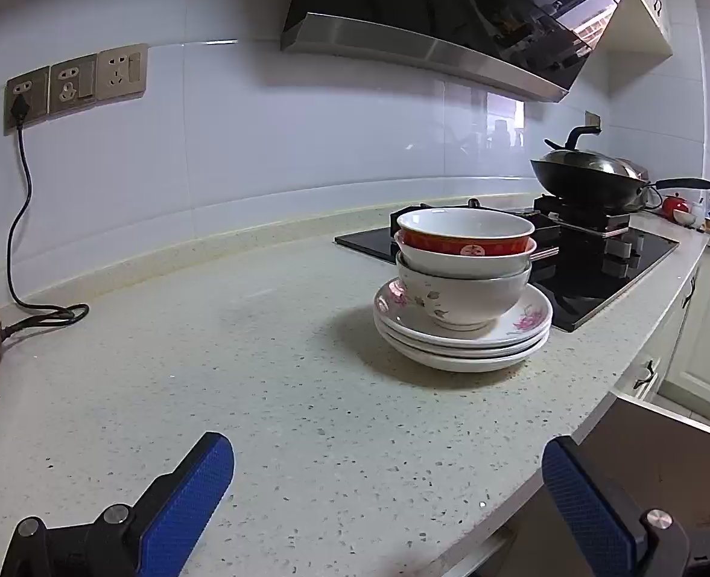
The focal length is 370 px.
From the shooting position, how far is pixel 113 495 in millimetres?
164

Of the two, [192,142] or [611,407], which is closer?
[611,407]

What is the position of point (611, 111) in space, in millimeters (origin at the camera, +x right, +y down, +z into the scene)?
(1176, -886, 1315)

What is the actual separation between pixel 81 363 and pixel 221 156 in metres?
0.406

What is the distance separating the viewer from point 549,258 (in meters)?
0.534

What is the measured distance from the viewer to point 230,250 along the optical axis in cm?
62.7

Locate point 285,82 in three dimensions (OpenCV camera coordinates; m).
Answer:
(-0.132, -0.376, 0.597)

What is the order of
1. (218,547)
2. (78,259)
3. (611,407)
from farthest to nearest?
(78,259) → (611,407) → (218,547)

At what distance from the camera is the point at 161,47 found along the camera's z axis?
0.458m

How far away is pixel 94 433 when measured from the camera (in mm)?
215

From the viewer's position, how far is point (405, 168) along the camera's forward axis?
0.802 m

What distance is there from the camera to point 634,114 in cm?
122.0

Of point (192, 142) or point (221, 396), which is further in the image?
point (192, 142)

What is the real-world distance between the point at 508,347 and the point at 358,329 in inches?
5.83

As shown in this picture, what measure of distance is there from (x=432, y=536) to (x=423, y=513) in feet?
0.048

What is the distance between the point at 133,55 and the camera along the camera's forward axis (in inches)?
17.06

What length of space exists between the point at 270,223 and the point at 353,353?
430mm

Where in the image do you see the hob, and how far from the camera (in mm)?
(604, 281), 436 mm
